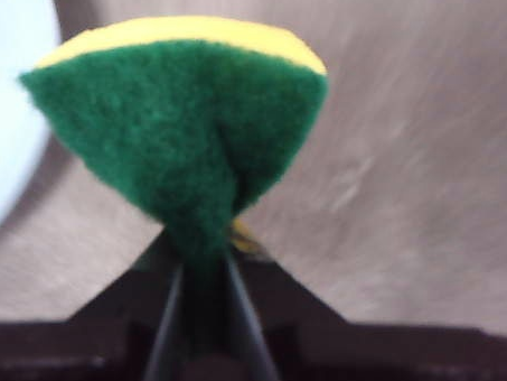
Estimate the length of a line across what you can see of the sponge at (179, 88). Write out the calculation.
Real span: about 4.5 cm
Endpoints: (113, 24), (274, 181)
Span in the image = sqrt((274 - 113)^2 + (181 - 24)^2) = 225 px
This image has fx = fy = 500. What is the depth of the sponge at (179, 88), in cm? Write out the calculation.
Distance from the camera = focal length * real span / span in the image = 500 * 4.5 / 225 = 10.0 cm
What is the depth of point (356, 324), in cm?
5.9
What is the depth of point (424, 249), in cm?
20.0
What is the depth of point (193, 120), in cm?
9.3
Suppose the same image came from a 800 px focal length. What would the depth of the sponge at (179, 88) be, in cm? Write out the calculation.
Distance from the camera = focal length * real span / span in the image = 800 * 4.5 / 225 = 16.0 cm
